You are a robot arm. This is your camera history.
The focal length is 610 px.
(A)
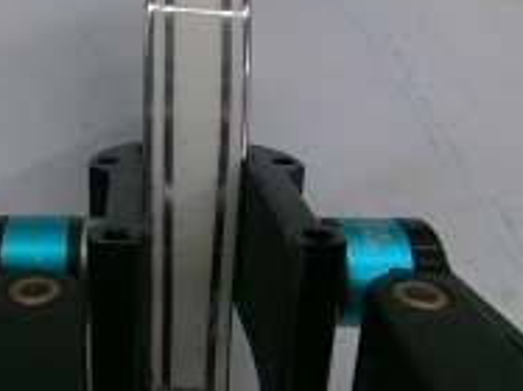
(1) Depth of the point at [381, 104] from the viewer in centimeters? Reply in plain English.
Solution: Somewhere near 13.5 centimetres.
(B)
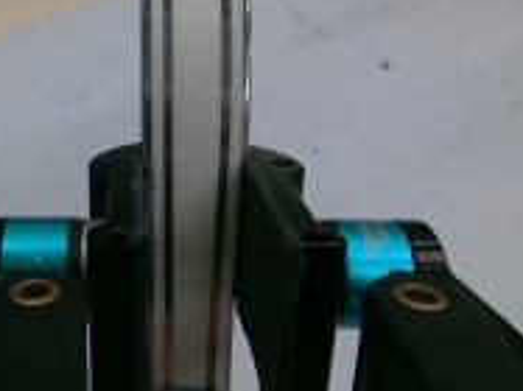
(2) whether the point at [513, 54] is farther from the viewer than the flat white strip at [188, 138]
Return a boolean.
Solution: true
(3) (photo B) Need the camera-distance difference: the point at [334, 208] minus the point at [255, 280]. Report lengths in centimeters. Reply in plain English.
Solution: That's about 17.7 centimetres.
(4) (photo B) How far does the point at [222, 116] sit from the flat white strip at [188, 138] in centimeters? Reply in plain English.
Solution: That's roughly 0.6 centimetres.
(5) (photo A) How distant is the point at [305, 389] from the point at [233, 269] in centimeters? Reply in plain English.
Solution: That's roughly 1.9 centimetres.
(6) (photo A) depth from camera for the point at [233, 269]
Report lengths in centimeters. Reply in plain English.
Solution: About 9.1 centimetres.
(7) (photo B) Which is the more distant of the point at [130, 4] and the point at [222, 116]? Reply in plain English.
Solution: I'd go with the point at [130, 4].
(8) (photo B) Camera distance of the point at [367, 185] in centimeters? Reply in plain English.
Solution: About 27.1 centimetres from the camera.
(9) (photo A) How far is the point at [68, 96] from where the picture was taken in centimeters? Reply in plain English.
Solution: 12.5 centimetres.
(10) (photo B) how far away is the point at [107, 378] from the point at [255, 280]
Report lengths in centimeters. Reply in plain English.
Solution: approx 2.4 centimetres
